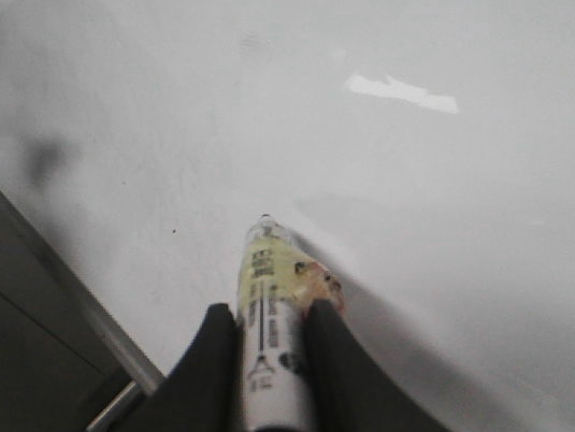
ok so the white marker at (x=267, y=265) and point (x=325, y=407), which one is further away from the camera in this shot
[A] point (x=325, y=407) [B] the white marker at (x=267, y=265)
B
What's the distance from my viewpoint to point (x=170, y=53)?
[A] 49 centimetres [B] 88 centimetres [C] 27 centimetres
C
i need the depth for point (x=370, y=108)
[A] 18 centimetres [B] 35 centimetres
A
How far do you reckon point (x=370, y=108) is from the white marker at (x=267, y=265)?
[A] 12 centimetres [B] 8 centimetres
B
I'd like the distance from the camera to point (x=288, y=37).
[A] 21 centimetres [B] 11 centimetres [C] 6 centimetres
A
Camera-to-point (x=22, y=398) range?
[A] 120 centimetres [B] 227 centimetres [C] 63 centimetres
A
